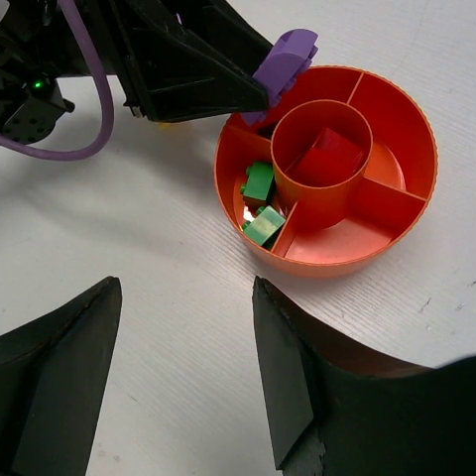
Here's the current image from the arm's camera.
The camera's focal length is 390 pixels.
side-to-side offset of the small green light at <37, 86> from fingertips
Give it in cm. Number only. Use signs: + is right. -12.9
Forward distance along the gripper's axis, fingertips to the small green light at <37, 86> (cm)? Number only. 21.2
